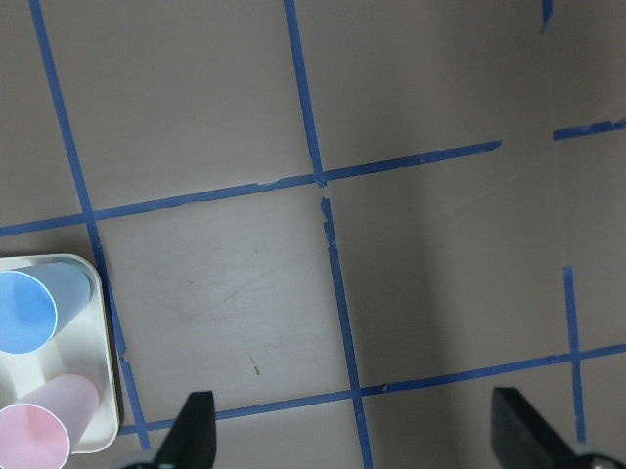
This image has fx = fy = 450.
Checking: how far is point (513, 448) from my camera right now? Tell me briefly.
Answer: The camera sees point (513, 448) at a depth of 129 millimeters.
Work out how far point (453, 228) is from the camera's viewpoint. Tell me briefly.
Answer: The depth of point (453, 228) is 468 millimeters.
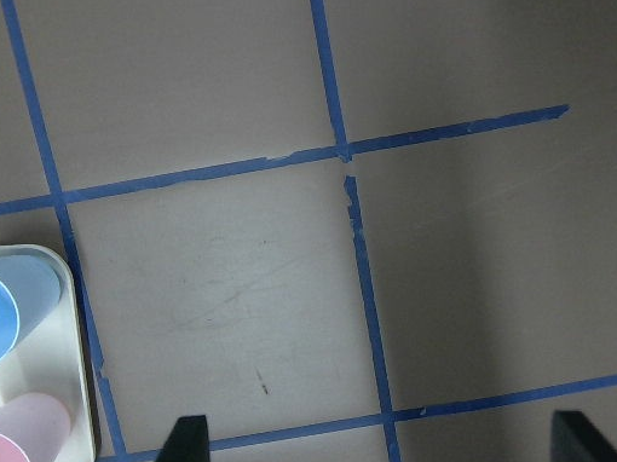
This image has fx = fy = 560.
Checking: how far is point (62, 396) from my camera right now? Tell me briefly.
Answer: The camera sees point (62, 396) at a depth of 498 millimeters.
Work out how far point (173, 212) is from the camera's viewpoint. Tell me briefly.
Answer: The depth of point (173, 212) is 471 millimeters.
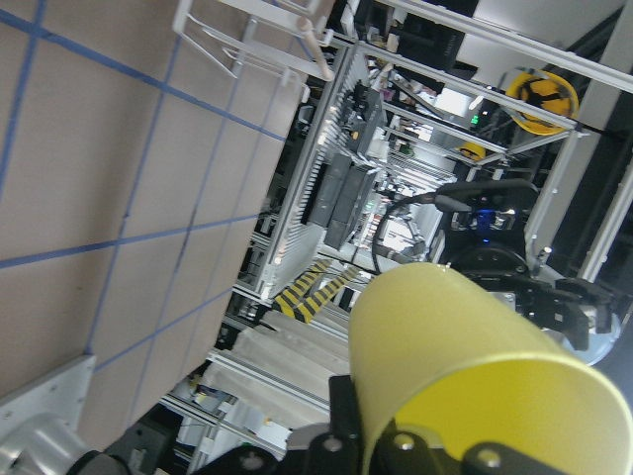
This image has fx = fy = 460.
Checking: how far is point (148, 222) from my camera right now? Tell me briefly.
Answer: The camera sees point (148, 222) at a depth of 756 millimeters.
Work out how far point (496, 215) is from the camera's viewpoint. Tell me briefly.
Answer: The depth of point (496, 215) is 404 millimeters.
